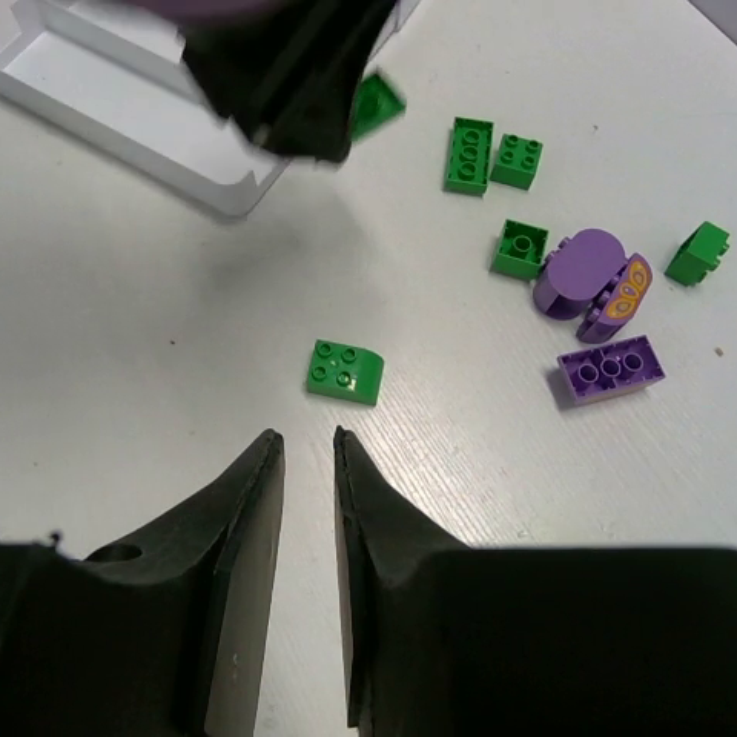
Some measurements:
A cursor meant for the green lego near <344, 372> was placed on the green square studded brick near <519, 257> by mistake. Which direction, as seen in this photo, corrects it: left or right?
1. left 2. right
1.
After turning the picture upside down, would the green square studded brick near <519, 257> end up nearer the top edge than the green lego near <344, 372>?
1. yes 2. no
2.
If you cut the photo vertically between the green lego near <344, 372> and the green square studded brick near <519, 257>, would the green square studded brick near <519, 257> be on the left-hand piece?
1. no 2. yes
1.
